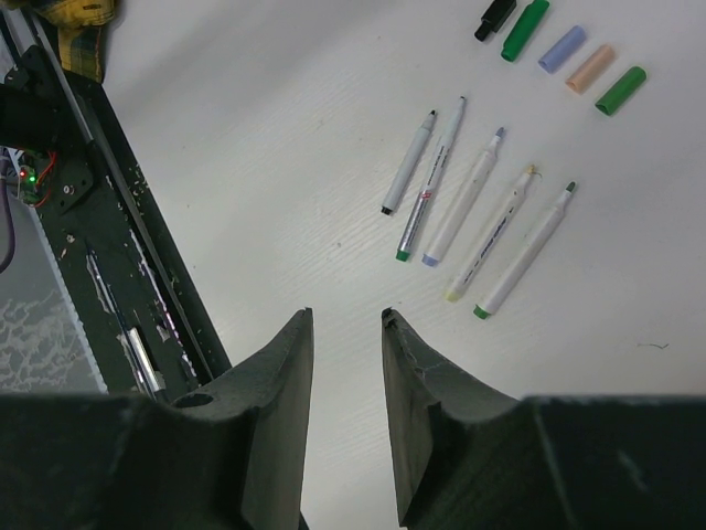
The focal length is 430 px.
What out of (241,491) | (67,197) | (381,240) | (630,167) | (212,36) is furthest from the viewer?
(67,197)

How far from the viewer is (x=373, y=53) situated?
34.8 centimetres

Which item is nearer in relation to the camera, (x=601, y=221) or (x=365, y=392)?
(x=601, y=221)

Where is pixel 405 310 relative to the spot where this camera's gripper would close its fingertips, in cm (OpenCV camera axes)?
(4.3, 1.8, 18.9)

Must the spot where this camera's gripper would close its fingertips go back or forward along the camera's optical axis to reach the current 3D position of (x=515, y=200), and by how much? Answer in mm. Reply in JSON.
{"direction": "forward", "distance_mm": 150}

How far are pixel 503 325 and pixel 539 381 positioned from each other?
46mm

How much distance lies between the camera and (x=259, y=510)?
69 mm

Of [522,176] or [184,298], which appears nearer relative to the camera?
[522,176]

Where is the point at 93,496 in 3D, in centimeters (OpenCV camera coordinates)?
(-1.9, 1.6, 3.0)

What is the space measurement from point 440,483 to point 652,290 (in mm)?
282

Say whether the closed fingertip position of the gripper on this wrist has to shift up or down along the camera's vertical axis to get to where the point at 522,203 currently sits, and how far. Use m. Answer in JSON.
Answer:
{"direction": "up", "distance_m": 0.061}

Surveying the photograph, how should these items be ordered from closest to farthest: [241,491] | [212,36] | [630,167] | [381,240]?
[241,491] < [630,167] < [381,240] < [212,36]

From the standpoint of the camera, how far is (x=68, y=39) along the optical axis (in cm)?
46.5

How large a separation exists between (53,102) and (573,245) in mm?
544

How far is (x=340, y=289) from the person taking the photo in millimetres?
359

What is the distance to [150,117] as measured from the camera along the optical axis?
0.440m

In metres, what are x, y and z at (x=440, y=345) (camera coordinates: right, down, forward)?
(0.067, 0.060, 0.328)

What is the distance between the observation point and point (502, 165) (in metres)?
0.311

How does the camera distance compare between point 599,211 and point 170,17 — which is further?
point 170,17

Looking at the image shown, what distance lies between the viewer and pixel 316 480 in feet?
1.190

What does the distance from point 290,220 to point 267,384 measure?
30.3 centimetres

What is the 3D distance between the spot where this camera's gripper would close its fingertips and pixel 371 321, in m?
0.202

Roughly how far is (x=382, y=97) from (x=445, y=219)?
0.113 meters

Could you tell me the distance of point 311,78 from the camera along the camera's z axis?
0.370 metres

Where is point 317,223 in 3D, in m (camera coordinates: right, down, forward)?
(-0.030, -0.036, 0.367)

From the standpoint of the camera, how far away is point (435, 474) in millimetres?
60

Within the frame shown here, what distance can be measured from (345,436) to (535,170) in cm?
25.5
